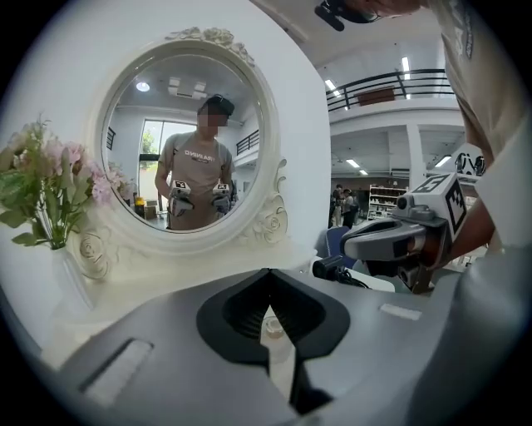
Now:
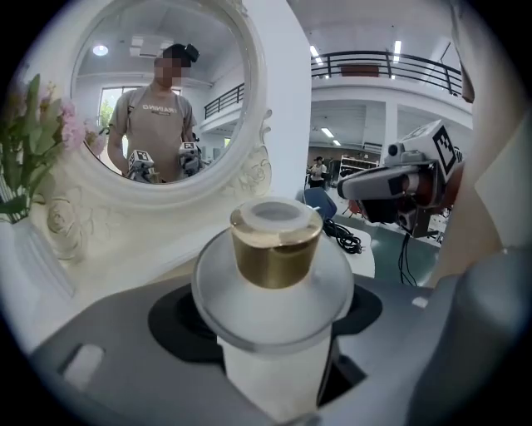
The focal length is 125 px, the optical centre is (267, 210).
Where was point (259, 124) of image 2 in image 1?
[274, 174]
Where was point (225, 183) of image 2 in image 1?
[239, 233]
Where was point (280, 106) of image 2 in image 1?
[296, 152]
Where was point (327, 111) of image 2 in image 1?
[350, 143]
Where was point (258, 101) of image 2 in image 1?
[272, 153]
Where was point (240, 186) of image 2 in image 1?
[254, 236]
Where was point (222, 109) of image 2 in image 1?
[251, 146]
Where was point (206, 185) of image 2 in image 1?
[220, 235]
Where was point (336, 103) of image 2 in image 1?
[357, 134]
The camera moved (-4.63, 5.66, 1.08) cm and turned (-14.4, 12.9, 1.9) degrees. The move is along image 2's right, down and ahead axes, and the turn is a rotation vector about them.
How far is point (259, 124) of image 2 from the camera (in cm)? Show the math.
In image 1: (274, 174)
Lens distortion: too large to triangulate
Depth ≈ 34.9 cm
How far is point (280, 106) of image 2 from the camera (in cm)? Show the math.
In image 1: (296, 152)
Lens distortion: too large to triangulate
Depth ≈ 42.8 cm
